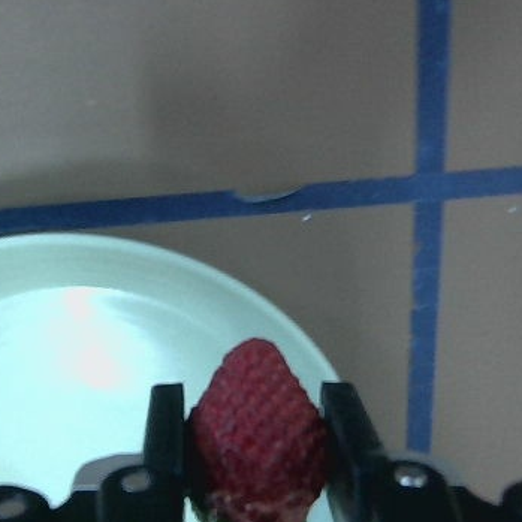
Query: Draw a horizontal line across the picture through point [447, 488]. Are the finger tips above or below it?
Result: Above.
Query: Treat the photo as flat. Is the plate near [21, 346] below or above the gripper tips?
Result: Above.
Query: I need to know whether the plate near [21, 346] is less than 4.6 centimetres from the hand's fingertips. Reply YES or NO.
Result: NO.
